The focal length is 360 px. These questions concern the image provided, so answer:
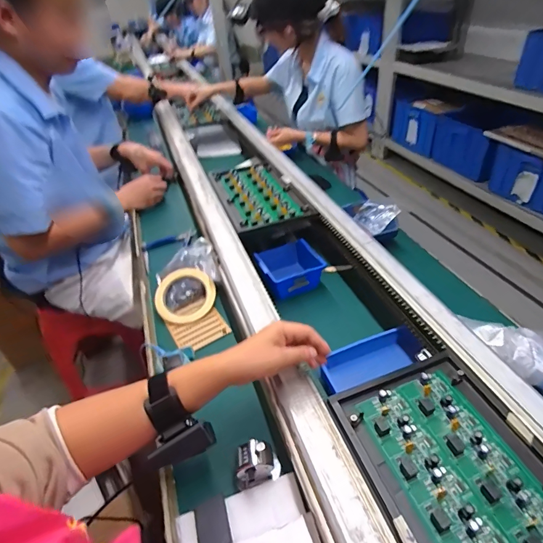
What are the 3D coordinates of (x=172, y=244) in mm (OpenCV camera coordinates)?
(-237, -67, 889)

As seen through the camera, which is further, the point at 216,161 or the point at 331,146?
the point at 216,161

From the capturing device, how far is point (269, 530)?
0.388m

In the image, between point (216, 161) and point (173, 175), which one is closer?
point (173, 175)

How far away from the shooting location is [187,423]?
0.423 metres

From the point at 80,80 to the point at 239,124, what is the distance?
2.292 ft

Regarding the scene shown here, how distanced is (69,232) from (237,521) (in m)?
0.789

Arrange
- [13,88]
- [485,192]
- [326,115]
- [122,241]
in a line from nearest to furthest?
1. [13,88]
2. [122,241]
3. [326,115]
4. [485,192]

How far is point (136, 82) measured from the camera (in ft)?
5.270

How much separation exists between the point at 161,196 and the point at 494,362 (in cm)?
92.7

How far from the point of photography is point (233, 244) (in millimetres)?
735

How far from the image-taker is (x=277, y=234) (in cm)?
97.0

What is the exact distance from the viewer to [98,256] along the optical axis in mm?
1012

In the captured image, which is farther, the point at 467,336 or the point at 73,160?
the point at 73,160

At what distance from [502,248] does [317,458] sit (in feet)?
7.912

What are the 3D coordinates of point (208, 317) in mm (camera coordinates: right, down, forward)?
(-114, 82, 673)

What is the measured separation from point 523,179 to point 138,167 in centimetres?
208.0

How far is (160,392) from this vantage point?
0.410m

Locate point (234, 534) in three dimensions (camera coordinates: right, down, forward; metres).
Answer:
(-0.037, 0.271, 0.389)

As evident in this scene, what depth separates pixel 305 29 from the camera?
114.2 cm

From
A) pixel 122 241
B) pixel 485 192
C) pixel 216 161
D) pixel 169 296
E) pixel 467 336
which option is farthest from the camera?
pixel 485 192

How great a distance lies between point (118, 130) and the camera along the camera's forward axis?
1.833 metres

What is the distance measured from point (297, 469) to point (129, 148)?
1.061 meters
